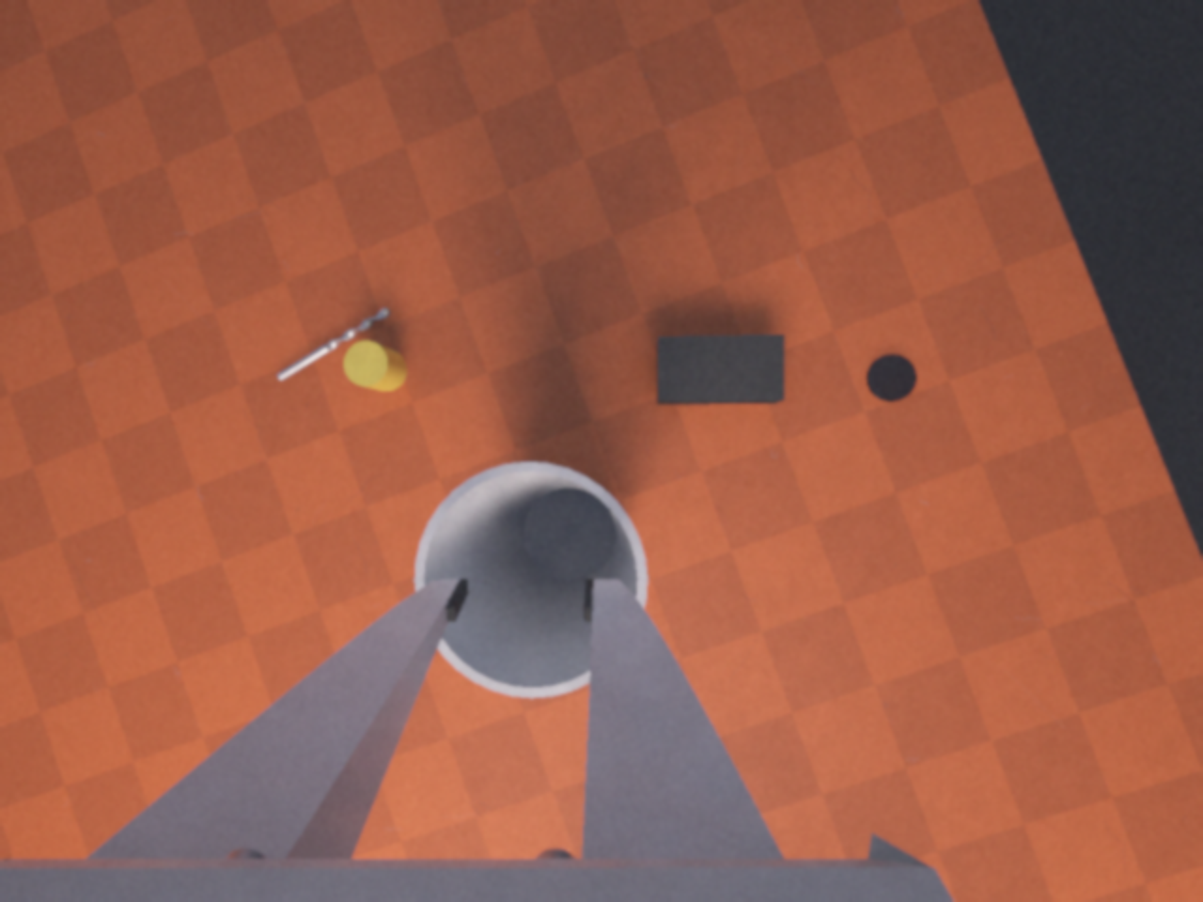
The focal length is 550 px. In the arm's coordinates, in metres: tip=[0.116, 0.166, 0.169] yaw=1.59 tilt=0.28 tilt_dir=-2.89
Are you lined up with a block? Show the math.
Block: at (720, 369)
Going straight down, the gripper lands at: (574, 531)
Gap right in the picture ≈ 0.069 m
Gap up in the picture ≈ 0.077 m
Picture right, in the arm's axes = (cos(yaw), sin(yaw)) = (cos(1.59), sin(1.59)) = (-0.019, 1.000)
Picture up, in the arm's axes = (-sin(yaw), cos(yaw)) = (-1.000, -0.019)
Move = gap right × picture right + gap up × picture up = 0.069 × (-0.019, 1.000) + 0.077 × (-1.000, -0.019) = (-0.078, 0.068) m
Target = tip + move = (0.116, 0.166) + (-0.078, 0.068) = (0.038, 0.234) m
Distance to move = √((-0.078)² + 0.068²) = 0.103 m
Lined up (within 0.02 m)? 0.103 ≥ 0.02, so no
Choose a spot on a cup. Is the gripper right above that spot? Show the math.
Cup: at (527, 574)
Going straight down, the gripper lands at: (574, 531)
Gap right in the picture ≈ -0.020 m
Gap up in the picture ≈ -0.018 m
Picture right, in the arm's axes = (cos(yaw), sin(yaw)) = (cos(1.59), sin(1.59)) = (-0.019, 1.000)
Picture up, in the arm's axes = (-sin(yaw), cos(yaw)) = (-1.000, -0.019)
Move = gap right × picture right + gap up × picture up = -0.020 × (-0.019, 1.000) + (-0.018) × (-1.000, -0.019) = (0.018, -0.020) m
Target = tip + move = (0.116, 0.166) + (0.018, -0.020) = (0.134, 0.146) m
Distance to move = √(0.018² + (-0.020)²) = 0.027 m
Lined up (within 0.02 m)? 0.027 ≥ 0.02, so no
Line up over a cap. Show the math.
Cap: at (374, 367)
Going straight down, the gripper lands at: (574, 531)
Gap right in the picture ≈ -0.091 m
Gap up in the picture ≈ 0.080 m
Picture right, in the arm's axes = (cos(yaw), sin(yaw)) = (cos(1.59), sin(1.59)) = (-0.019, 1.000)
Picture up, in the arm's axes = (-sin(yaw), cos(yaw)) = (-1.000, -0.019)
Move = gap right × picture right + gap up × picture up = -0.091 × (-0.019, 1.000) + 0.080 × (-1.000, -0.019) = (-0.078, -0.093) m
Target = tip + move = (0.116, 0.166) + (-0.078, -0.093) = (0.038, 0.073) m
Distance to move = √((-0.078)² + (-0.093)²) = 0.121 m
Already lined up (within 0.02 m)? 0.121 ≥ 0.02, so no
